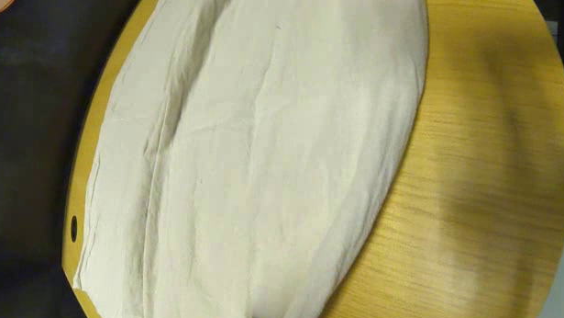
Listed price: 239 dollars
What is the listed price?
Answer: 239 dollars
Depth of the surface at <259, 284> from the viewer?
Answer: 142 mm
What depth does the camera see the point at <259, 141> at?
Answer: 171 mm
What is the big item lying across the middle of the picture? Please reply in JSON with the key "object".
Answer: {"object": "folded cream-coloured fabric"}
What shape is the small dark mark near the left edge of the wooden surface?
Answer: A narrow oval
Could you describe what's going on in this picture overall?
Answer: A piece of cream-coloured fabric, loosely folded and creased, lies on a light wood-grain surface. The view is distorted so that edges look curved, and a dark area fills the left side. Soft shadows fall across the bare wood on the right.
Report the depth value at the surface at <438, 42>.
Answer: 116 mm
